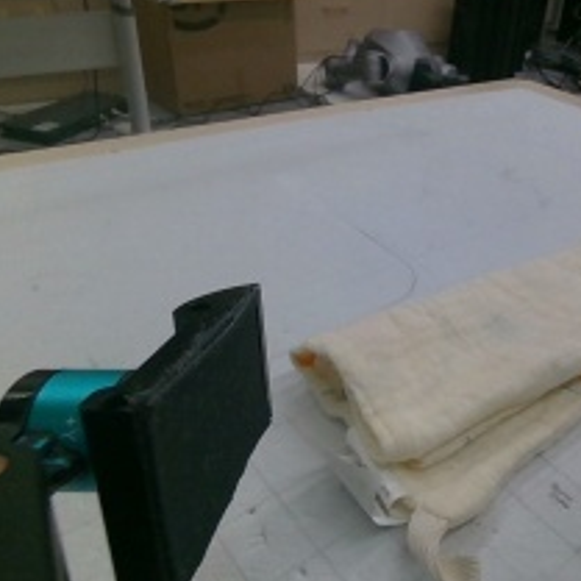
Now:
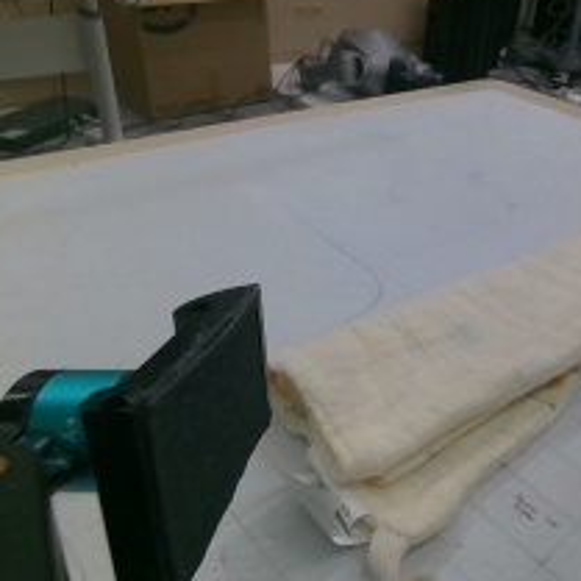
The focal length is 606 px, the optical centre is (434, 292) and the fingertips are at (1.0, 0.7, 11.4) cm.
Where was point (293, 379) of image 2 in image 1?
[333, 361]
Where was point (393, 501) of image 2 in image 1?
[431, 484]
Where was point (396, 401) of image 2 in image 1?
[433, 387]
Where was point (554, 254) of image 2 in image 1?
out of view
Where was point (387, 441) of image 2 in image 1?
[426, 425]
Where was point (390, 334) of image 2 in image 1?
[426, 322]
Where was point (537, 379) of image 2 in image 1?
[574, 370]
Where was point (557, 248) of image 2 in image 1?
out of view
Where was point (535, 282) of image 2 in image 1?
[570, 276]
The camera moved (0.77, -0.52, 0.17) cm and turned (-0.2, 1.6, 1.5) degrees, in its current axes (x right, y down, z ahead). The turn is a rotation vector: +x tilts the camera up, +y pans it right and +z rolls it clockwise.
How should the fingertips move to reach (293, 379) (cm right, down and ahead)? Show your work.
In image 1: (333, 361)
Lens distortion: small
Corrected for the turn = (333, 361) rotated by (0.2, -1.6, -1.5) degrees = (317, 362)
Disparity in x = 317 - 293 = 24 px
Pixels from centre = 317 - 434 = -117 px
Depth = (focal length · move right - pixels from centre · move ahead) / disparity = (606 · 0.77 - (-117) · 0.17) / 24 = (466.62 - (-19.89)) / 24 = 486.51 / 24 = 20.3 cm
Right of the camera = (x - centre x) · depth / focal length = (293 - 434) · 20.3 / 606 = -4.7 cm
Down from the camera = (y - centre y) · depth / focal length = (379 - 292) · 20.3 / 606 = 2.9 cm
From the fingertips = (right, down, depth) - fingertips = (-4.7, 2.9, 20.3) - (1.0, 0.7, 11.4) = (-5.7, 2.2, 8.9) cm
Is that point where the fingertips would close? no
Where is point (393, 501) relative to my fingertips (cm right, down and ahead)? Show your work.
In image 1: (431, 484)
Lens distortion: small
Corrected for the turn = (431, 484) rotated by (0.2, -1.6, -1.5) degrees = (419, 482)
Disparity in x = 419 - 393 = 26 px
Pixels from centre = 419 - 434 = -15 px
Depth = (focal length · move right - pixels from centre · move ahead) / disparity = (606 · 0.77 - (-15) · 0.17) / 26 = (466.62 - (-2.55)) / 26 = 469.17 / 26 = 18.0 cm
Right of the camera = (x - centre x) · depth / focal length = (393 - 434) · 18.0 / 606 = -1.2 cm
Down from the camera = (y - centre y) · depth / focal length = (501 - 292) · 18.0 / 606 = 6.2 cm
From the fingertips = (right, down, depth) - fingertips = (-1.2, 6.2, 18.0) - (1.0, 0.7, 11.4) = (-2.2, 5.5, 6.6) cm
Is that point where the fingertips would close? no
